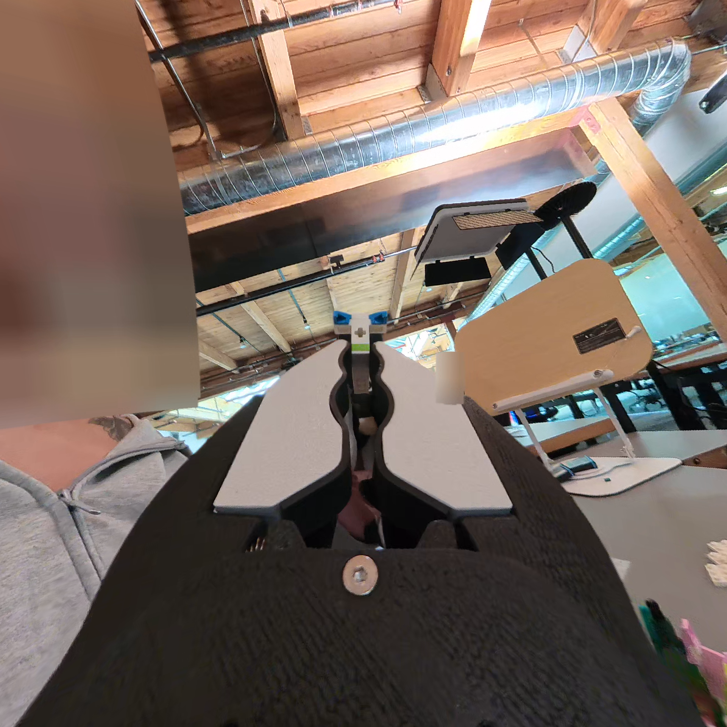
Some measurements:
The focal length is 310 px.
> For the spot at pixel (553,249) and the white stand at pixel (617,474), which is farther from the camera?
spot at pixel (553,249)
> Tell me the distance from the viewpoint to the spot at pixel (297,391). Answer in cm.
9.7
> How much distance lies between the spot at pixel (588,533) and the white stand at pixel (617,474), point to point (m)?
0.599
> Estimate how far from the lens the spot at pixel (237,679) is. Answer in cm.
4.0
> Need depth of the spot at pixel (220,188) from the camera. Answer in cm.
195.5
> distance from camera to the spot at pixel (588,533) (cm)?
6.0
